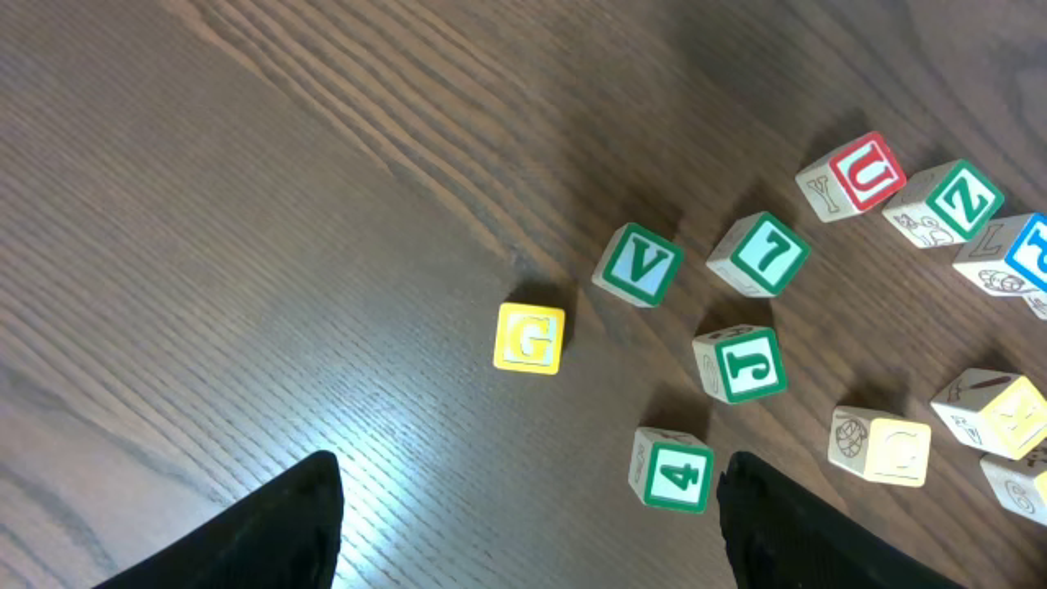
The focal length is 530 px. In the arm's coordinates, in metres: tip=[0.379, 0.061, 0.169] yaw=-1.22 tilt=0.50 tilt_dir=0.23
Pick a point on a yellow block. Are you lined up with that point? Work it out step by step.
Yellow block: at (529, 342)
Going straight down, the gripper lands at: (501, 373)
Offset right in the picture ≈ 0.012 m
Offset up in the picture ≈ 0.018 m
Picture right, in the arm's axes = (cos(yaw), sin(yaw)) = (cos(-1.22), sin(-1.22)) = (0.344, -0.939)
Picture up, in the arm's axes = (-sin(yaw), cos(yaw)) = (0.939, 0.344)
Move = offset right · picture right + offset up · picture up = 0.012 · (0.344, -0.939) + 0.018 · (0.939, 0.344) = (0.021, -0.005) m
Goal = tip + move = (0.379, 0.061) + (0.021, -0.005) = (0.400, 0.056) m
Distance to move = √(0.021² + (-0.005)²) = 0.022 m
Lined up (within 0.02 m)? 0.022 ≥ 0.02, so no
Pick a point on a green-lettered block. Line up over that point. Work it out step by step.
Green-lettered block: at (642, 260)
Going straight down, the gripper lands at: (501, 373)
Offset right in the picture ≈ 0.063 m
Offset up in the picture ≈ 0.056 m
Picture right, in the arm's axes = (cos(yaw), sin(yaw)) = (cos(-1.22), sin(-1.22)) = (0.344, -0.939)
Picture up, in the arm's axes = (-sin(yaw), cos(yaw)) = (0.939, 0.344)
Move = offset right · picture right + offset up · picture up = 0.063 · (0.344, -0.939) + 0.056 · (0.939, 0.344) = (0.074, -0.040) m
Goal = tip + move = (0.379, 0.061) + (0.074, -0.040) = (0.453, 0.021) m
Distance to move = √(0.074² + (-0.040)²) = 0.084 m
Already lined up (within 0.02 m)? 0.084 ≥ 0.02, so no
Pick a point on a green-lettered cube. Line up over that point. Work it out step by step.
Green-lettered cube: at (671, 467)
Going straight down, the gripper lands at: (501, 373)
Offset right in the picture ≈ 0.078 m
Offset up in the picture ≈ -0.039 m
Picture right, in the arm's axes = (cos(yaw), sin(yaw)) = (cos(-1.22), sin(-1.22)) = (0.344, -0.939)
Picture up, in the arm's axes = (-sin(yaw), cos(yaw)) = (0.939, 0.344)
Move = offset right · picture right + offset up · picture up = 0.078 · (0.344, -0.939) + (-0.039) · (0.939, 0.344) = (-0.010, -0.087) m
Goal = tip + move = (0.379, 0.061) + (-0.010, -0.087) = (0.369, -0.026) m
Distance to move = √((-0.010)² + (-0.087)²) = 0.088 m
Already lined up (within 0.02 m)? 0.088 ≥ 0.02, so no
